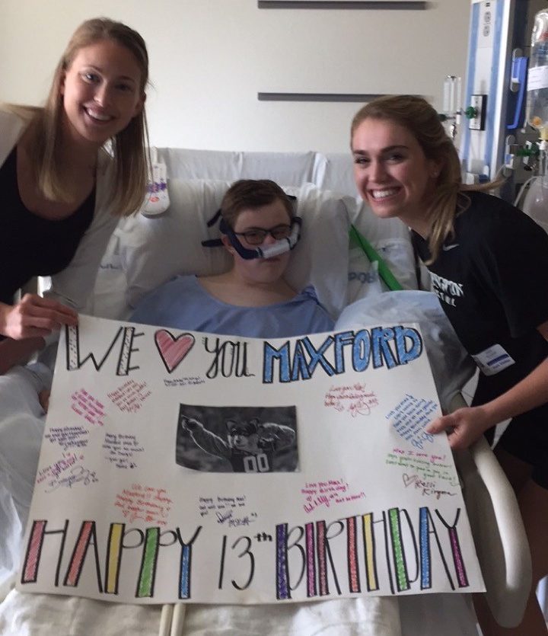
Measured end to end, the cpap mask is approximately 0.22 m.
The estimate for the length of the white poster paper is 0.72 m.
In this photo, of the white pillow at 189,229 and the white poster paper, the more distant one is the white pillow.
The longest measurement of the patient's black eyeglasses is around 0.13 m.
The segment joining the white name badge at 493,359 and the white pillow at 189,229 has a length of 0.90 m.
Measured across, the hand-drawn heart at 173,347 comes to 0.07 m.
